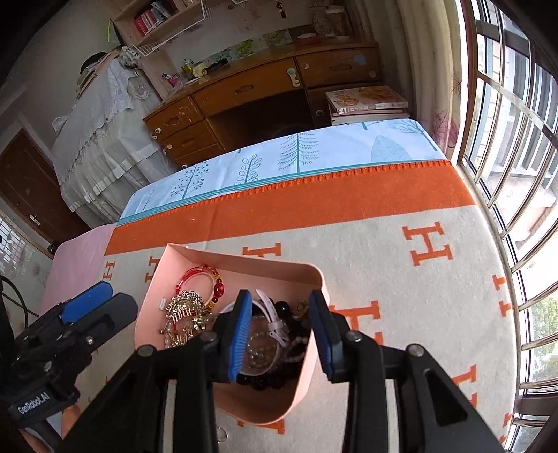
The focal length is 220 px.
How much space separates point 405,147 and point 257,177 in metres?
0.22

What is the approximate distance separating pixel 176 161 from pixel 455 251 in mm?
1323

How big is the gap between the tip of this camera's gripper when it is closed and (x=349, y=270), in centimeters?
8.7

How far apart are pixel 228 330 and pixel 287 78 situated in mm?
928

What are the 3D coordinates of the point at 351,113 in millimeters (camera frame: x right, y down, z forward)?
(213, -379, 532)

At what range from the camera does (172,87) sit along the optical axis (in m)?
0.98

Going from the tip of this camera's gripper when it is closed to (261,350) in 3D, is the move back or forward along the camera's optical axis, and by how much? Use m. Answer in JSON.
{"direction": "forward", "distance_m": 0.038}

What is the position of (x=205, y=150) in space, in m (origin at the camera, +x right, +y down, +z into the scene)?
(-0.407, -0.492, 1.052)

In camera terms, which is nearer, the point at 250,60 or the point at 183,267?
the point at 183,267

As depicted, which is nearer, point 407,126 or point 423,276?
point 423,276

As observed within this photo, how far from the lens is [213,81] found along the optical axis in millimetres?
706

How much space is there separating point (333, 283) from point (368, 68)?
88.5cm

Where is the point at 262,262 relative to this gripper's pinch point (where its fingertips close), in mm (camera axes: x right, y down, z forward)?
(-16, -18, 46)

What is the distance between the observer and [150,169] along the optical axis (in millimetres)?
1056

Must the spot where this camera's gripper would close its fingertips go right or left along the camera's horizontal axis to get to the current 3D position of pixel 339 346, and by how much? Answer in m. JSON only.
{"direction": "right", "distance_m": 0.020}

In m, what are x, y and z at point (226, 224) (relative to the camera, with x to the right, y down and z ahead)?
(-0.070, -0.020, 0.270)

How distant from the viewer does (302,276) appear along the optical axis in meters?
0.18

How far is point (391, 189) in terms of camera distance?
8.53 inches

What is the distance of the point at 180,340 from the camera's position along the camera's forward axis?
18.6 cm

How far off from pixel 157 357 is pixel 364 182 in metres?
0.25

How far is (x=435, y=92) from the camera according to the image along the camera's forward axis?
0.32 m

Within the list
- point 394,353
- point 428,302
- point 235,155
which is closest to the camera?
point 394,353

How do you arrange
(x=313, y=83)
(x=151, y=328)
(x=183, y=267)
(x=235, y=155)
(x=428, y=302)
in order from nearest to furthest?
(x=428, y=302)
(x=151, y=328)
(x=183, y=267)
(x=235, y=155)
(x=313, y=83)

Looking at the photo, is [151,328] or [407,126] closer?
[151,328]

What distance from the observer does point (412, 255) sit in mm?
173

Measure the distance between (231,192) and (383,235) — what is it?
21.8 cm

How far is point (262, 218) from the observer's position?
0.26 meters
